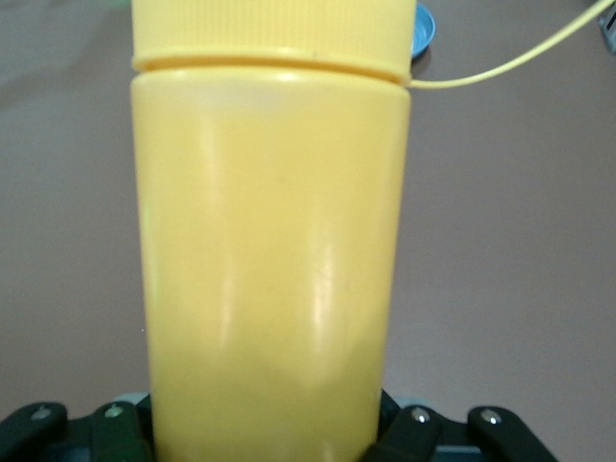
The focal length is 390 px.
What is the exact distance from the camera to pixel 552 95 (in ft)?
1.70

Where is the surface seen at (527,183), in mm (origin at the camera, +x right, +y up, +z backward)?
(249, 54, -441)

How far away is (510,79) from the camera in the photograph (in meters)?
0.54

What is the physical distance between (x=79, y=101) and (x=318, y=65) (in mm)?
607

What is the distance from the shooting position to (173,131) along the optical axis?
74 mm

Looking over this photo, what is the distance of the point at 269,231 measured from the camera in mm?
75

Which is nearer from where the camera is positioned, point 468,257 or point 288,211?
point 288,211

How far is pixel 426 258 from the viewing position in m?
0.39

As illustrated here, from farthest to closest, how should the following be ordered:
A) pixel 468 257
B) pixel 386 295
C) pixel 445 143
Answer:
pixel 445 143 → pixel 468 257 → pixel 386 295

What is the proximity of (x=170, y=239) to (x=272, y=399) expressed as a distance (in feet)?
0.13

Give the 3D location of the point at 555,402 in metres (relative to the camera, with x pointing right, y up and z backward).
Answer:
(0.202, -0.141, -0.318)

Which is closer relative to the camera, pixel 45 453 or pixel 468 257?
pixel 45 453

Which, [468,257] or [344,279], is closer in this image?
[344,279]

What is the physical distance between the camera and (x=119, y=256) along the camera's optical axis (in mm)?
412

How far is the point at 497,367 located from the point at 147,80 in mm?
356

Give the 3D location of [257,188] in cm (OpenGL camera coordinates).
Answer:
(-0.9, 0.8, -7.3)

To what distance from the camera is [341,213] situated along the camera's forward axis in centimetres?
7.8

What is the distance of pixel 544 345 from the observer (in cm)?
34.3

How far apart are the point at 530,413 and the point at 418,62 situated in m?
0.47

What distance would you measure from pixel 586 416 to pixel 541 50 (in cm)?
50.1

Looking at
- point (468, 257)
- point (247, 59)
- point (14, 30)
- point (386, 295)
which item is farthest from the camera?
point (14, 30)

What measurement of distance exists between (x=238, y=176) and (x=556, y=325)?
0.38 m

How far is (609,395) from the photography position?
319mm
